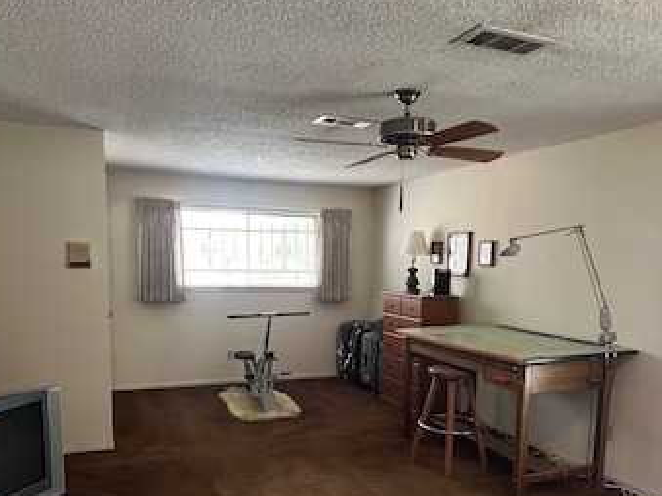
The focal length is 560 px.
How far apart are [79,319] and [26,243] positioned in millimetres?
611

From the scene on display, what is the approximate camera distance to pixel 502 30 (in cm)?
227

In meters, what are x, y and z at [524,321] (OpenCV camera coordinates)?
(1.56, 0.61, 4.57)

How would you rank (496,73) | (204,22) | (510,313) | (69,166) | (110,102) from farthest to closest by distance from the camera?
(510,313) → (69,166) → (110,102) → (496,73) → (204,22)

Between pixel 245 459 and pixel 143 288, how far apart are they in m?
2.73

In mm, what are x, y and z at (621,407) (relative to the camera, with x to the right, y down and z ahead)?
(1911, 1057, 3628)

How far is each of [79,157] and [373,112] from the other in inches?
79.8

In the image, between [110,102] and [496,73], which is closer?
[496,73]

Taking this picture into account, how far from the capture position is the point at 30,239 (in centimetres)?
383

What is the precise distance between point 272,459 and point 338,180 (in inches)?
137

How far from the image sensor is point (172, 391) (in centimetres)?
586

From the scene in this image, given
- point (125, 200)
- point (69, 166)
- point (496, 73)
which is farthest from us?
point (125, 200)

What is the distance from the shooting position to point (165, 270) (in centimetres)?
602

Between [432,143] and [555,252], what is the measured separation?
174 centimetres

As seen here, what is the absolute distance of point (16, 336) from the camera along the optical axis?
377 cm

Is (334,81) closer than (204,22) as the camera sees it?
No

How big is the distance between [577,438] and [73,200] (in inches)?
154

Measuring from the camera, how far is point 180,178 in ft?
20.3

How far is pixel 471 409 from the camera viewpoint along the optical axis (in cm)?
399

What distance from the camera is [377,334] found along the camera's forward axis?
20.2 feet

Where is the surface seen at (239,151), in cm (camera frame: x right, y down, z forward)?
(-75, -76, 477)

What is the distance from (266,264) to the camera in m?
6.67
